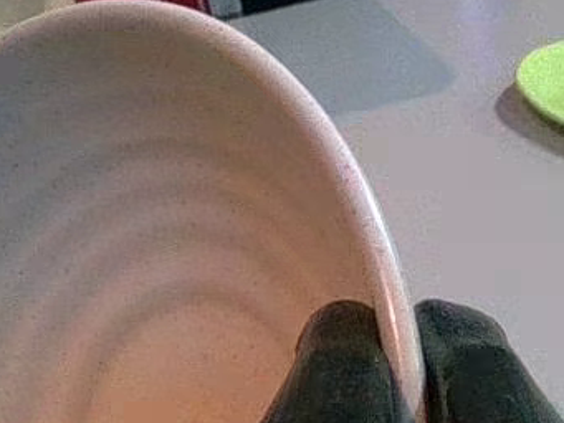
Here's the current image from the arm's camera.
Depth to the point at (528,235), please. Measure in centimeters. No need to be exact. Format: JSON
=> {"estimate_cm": 29}
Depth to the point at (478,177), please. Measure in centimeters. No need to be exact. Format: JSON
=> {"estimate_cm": 35}
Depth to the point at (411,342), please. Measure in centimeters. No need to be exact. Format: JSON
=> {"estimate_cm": 7}
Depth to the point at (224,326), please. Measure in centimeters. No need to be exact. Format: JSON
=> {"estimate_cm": 14}
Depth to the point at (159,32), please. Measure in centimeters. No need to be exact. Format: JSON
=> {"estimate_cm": 11}
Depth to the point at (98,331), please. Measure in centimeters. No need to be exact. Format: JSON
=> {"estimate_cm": 15}
